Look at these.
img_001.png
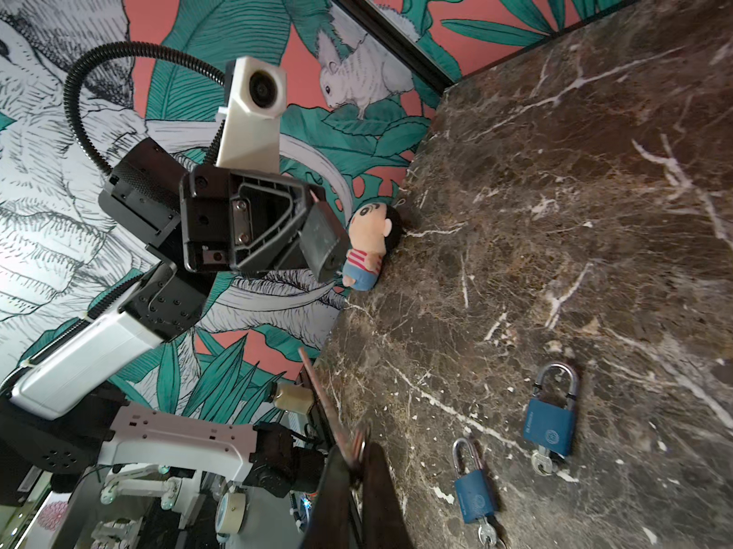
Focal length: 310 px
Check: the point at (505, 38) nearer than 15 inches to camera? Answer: No
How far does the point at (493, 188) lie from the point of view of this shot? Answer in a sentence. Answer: The point at (493, 188) has a depth from the camera of 18.3 inches.
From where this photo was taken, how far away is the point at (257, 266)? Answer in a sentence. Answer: In this image, the depth of the point at (257, 266) is roughly 8.4 inches.
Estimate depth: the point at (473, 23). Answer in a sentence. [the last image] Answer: The photo places the point at (473, 23) at a depth of 22.5 inches.
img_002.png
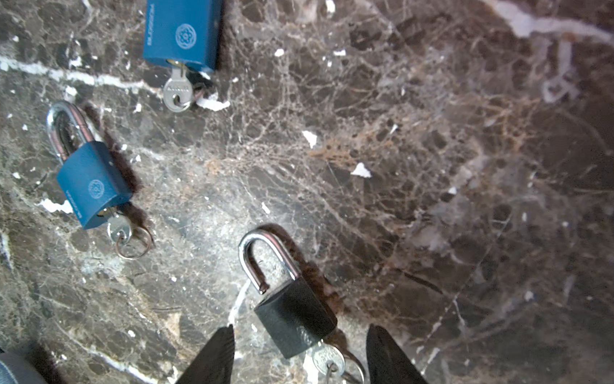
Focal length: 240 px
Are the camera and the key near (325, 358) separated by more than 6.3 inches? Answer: No
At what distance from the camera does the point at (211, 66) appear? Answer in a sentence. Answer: The distance between the lens and the point at (211, 66) is 4.7 inches.
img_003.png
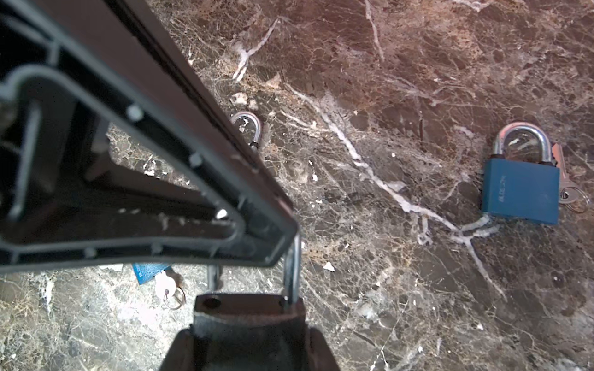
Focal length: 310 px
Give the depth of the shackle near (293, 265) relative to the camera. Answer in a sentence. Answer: The estimated depth of the shackle near (293, 265) from the camera is 3.5 inches.
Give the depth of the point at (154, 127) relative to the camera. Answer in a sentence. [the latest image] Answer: In camera coordinates, the point at (154, 127) has a depth of 2.3 inches.
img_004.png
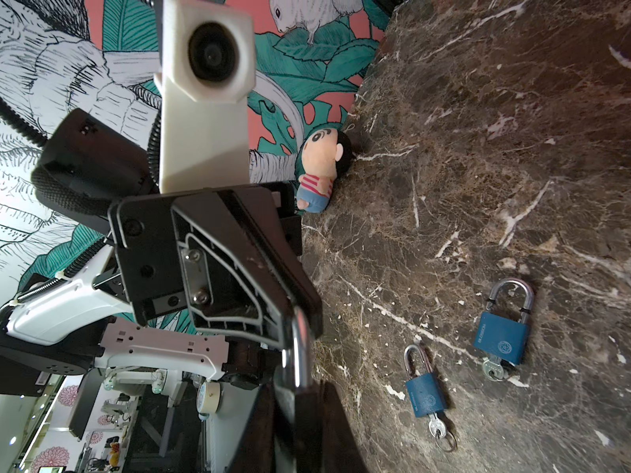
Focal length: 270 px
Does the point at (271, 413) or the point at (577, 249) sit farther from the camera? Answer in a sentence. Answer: Of the point at (271, 413) and the point at (577, 249), the camera is farther from the point at (577, 249).
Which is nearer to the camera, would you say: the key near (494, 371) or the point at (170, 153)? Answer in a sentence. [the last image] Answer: Between the key near (494, 371) and the point at (170, 153), the one that comes first in depth is the point at (170, 153).
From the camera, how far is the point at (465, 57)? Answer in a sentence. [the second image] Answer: From where the picture was taken, the point at (465, 57) is about 4.0 inches away.
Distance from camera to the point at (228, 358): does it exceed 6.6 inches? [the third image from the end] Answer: No
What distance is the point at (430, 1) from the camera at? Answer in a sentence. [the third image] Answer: The range from the camera to the point at (430, 1) is 11.6 inches.
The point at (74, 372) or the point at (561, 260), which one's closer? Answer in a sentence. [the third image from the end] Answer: The nearer to the camera, of the point at (561, 260) and the point at (74, 372), is the point at (561, 260).
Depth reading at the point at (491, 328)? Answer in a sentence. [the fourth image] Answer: The point at (491, 328) appears at a camera distance of 10.6 inches.
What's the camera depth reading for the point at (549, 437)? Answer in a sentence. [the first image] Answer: The photo places the point at (549, 437) at a depth of 10.5 inches.
